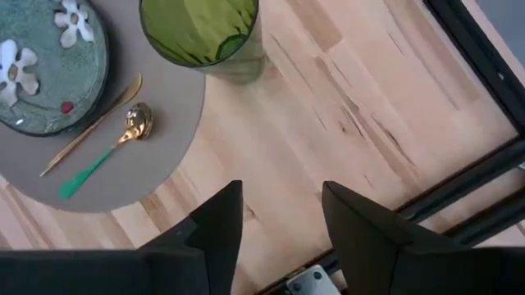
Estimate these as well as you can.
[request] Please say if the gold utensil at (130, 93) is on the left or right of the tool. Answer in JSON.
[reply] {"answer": "left"}
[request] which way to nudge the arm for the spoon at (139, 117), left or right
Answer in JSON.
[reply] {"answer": "left"}
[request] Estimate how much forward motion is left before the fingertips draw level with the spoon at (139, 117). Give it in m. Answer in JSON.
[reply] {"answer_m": 0.236}
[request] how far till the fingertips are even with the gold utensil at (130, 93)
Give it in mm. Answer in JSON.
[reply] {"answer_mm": 276}
